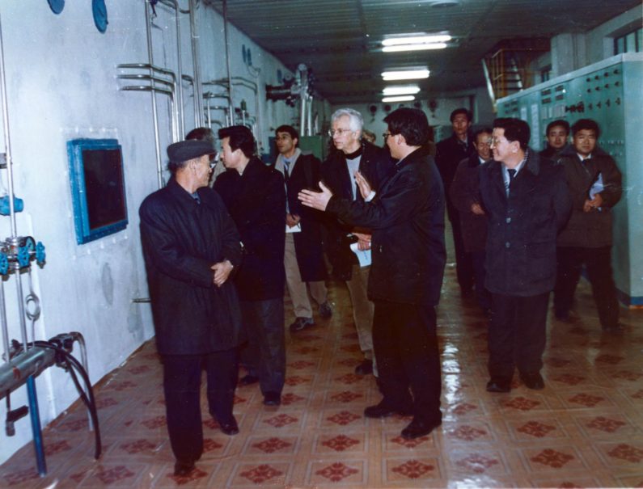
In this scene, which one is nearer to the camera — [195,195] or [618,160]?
[195,195]

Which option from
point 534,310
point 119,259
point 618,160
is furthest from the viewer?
point 618,160

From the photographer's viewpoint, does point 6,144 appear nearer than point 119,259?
Yes

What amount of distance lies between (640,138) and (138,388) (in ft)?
13.9

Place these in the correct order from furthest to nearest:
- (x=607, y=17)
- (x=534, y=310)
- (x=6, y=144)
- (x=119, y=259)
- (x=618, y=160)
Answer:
(x=607, y=17), (x=618, y=160), (x=119, y=259), (x=534, y=310), (x=6, y=144)

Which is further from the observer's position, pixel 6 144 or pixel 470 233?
pixel 470 233

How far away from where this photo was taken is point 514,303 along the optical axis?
3.90 m

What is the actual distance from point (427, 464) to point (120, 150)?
2.97 meters

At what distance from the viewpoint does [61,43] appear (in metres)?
3.90

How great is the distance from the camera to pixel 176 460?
122 inches

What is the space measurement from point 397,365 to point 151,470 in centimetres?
129

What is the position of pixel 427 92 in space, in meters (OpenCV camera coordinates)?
(3.25, -4.66, 20.91)

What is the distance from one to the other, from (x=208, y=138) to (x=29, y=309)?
4.84 feet

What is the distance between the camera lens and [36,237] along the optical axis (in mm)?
3557

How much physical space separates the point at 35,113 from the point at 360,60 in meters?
9.48

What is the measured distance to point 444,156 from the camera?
20.9 feet

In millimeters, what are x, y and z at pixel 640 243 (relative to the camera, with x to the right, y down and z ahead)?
(2604, -7, 5555)

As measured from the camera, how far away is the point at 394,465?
3.03 m

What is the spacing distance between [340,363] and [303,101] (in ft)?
22.0

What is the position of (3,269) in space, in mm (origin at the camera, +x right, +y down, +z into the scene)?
(-1354, 107, 2904)

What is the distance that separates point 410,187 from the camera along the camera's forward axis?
122 inches

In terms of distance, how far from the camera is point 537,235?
378 centimetres

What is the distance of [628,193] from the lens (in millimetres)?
5562
